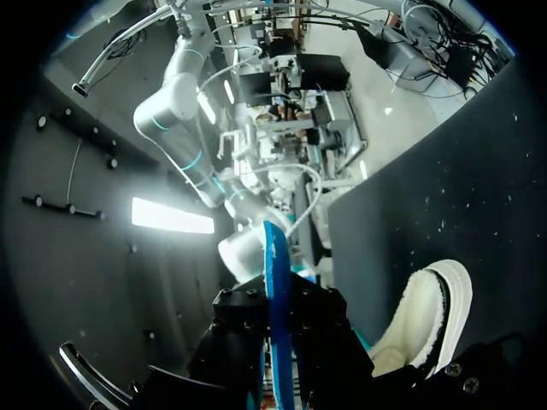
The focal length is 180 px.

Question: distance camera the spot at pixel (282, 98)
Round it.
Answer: about 201 cm

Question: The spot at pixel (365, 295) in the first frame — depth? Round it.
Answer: about 36 cm

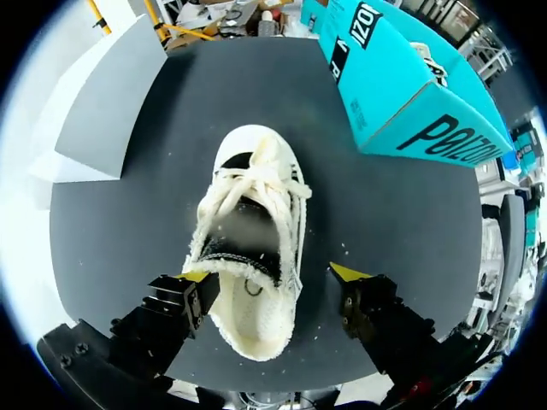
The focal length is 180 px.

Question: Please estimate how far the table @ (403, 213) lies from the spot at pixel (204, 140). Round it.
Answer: about 30 cm

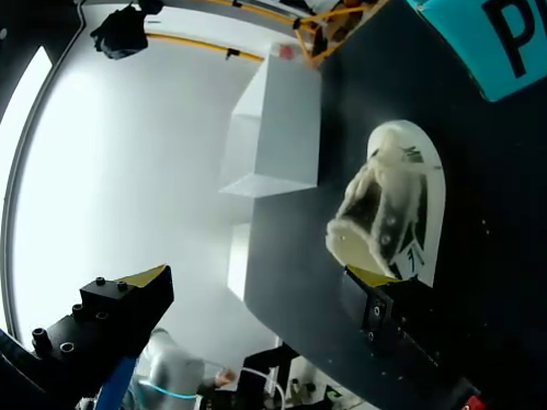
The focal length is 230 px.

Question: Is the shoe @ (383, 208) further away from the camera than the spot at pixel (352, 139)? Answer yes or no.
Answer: no

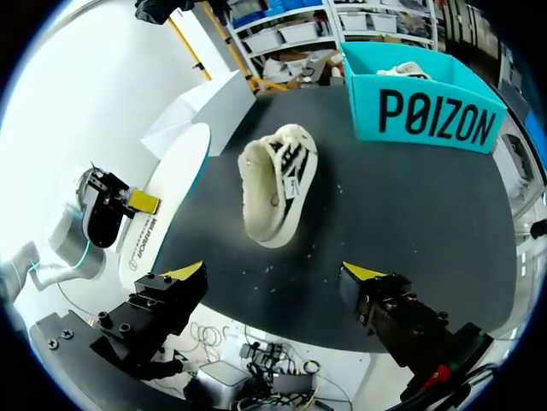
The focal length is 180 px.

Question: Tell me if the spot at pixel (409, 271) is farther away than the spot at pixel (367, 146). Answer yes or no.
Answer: no

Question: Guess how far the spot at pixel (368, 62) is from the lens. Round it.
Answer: about 36 cm

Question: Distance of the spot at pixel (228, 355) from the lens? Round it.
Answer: about 80 cm

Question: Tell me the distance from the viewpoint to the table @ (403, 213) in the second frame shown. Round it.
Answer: about 22 cm

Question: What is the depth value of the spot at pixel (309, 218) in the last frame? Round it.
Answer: about 31 cm

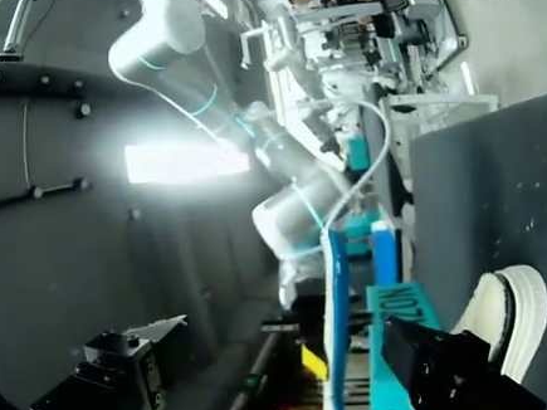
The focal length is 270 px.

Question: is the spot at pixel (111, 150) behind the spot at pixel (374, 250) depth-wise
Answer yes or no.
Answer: yes

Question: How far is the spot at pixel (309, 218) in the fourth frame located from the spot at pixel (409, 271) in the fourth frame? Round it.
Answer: about 19 cm

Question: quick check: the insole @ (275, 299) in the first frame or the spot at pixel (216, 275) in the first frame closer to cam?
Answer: the insole @ (275, 299) in the first frame

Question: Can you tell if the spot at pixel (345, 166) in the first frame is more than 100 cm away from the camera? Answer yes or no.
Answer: yes

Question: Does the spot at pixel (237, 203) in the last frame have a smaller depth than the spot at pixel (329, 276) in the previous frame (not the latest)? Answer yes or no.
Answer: no

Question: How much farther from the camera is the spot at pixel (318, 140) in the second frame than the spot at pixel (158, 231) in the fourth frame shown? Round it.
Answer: 6 cm

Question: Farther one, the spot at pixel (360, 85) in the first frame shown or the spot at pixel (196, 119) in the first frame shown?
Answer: the spot at pixel (360, 85) in the first frame shown

